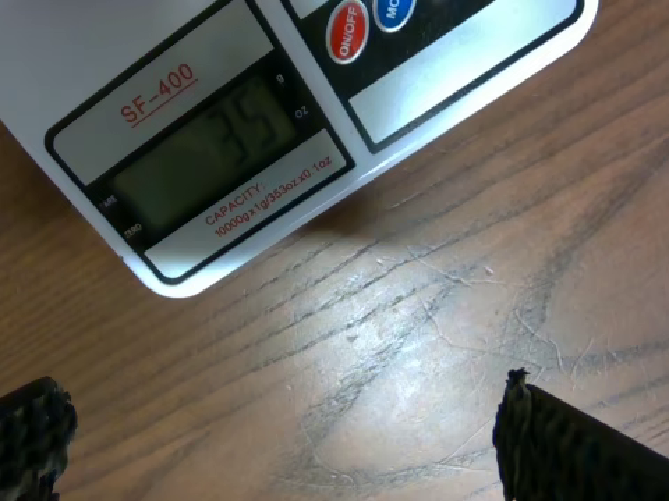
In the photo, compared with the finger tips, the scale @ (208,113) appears higher.
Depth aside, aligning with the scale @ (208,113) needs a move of 0.02 metres left and 0.05 metres up.
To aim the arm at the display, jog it 0.02 metres left and 0.04 metres up.
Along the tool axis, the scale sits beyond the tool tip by 0.06 metres.
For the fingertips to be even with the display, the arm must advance 0.05 metres.
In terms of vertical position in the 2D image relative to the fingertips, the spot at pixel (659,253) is further up.
